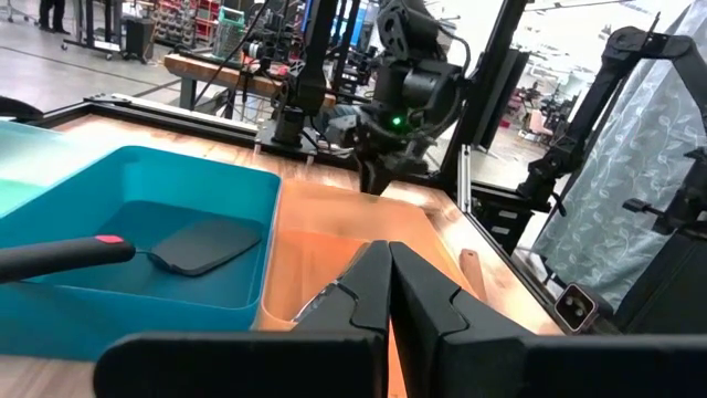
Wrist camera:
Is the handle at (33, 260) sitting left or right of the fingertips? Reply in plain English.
Relative to the gripper, the handle at (33, 260) is on the left.
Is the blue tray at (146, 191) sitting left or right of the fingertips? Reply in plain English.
Relative to the gripper, the blue tray at (146, 191) is on the left.
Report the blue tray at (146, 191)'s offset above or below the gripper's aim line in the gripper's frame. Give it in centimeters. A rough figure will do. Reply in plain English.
For the arm to point straight at the blue tray at (146, 191), its up/down shift in the tool frame is 9 centimeters down.
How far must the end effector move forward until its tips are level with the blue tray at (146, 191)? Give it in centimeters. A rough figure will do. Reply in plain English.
For the fingertips to be even with the blue tray at (146, 191), the arm must advance 33 centimeters.
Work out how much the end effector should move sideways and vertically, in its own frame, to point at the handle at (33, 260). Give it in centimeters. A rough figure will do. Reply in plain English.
Aligning the claw with the handle at (33, 260) in gripper coordinates takes 20 centimeters left and 5 centimeters down.
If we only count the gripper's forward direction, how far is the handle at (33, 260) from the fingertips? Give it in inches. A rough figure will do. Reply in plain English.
Counting only the direction the gripper points, the handle at (33, 260) is ahead of the jaw tips by 3 inches.
